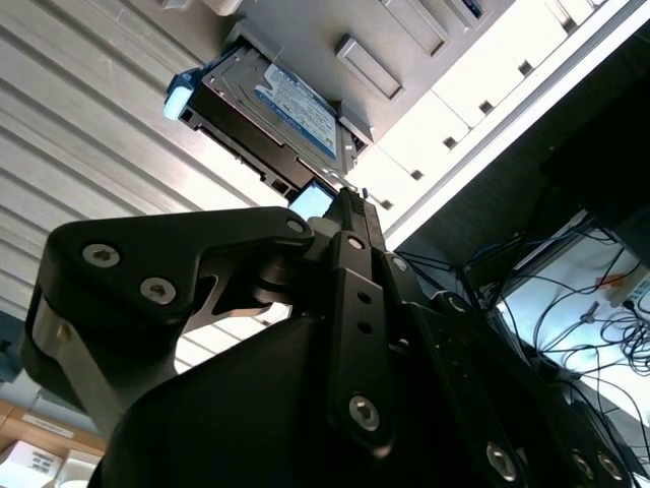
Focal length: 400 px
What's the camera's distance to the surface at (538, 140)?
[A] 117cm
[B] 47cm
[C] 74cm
[A]
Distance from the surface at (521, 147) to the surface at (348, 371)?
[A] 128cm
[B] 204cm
[A]
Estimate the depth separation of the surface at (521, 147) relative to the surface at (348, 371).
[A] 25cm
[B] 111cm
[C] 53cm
[B]
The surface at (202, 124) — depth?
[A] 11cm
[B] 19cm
[B]
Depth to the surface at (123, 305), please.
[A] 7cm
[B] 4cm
[A]
